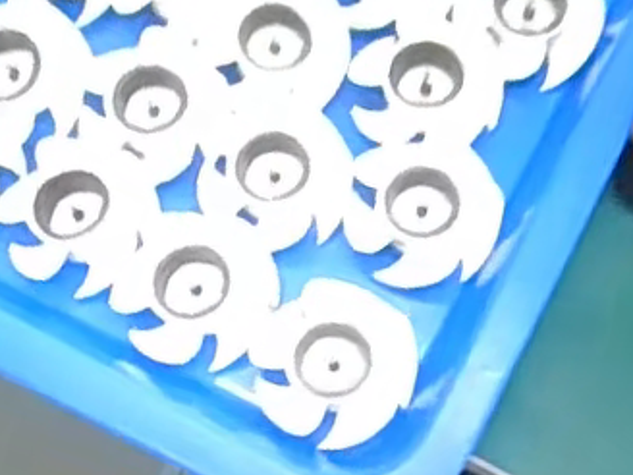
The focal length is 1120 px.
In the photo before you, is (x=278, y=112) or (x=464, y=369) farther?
(x=278, y=112)

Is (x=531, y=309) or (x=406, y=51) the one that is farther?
(x=406, y=51)

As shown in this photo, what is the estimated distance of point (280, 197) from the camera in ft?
1.087

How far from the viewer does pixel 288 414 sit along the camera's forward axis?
306mm

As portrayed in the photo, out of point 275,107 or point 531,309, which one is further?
point 275,107

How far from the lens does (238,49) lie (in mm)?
344

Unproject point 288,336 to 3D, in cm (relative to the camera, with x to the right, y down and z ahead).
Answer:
(-0.8, 2.7, 30.9)

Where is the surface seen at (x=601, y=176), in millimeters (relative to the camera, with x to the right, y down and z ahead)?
(78, -17, 302)

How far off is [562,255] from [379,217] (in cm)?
5.4

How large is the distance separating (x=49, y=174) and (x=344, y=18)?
0.100m

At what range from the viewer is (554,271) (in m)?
0.297

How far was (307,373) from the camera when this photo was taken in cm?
31.4

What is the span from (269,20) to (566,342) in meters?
0.131

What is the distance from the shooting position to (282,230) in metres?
0.331

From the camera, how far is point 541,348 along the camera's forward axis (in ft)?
1.041

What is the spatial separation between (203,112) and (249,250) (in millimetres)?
45

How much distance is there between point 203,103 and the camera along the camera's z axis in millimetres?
341

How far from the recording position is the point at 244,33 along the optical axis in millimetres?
343

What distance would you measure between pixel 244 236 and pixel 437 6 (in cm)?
9.3

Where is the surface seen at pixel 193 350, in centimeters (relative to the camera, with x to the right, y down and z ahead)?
(-3.5, 3.2, 32.0)
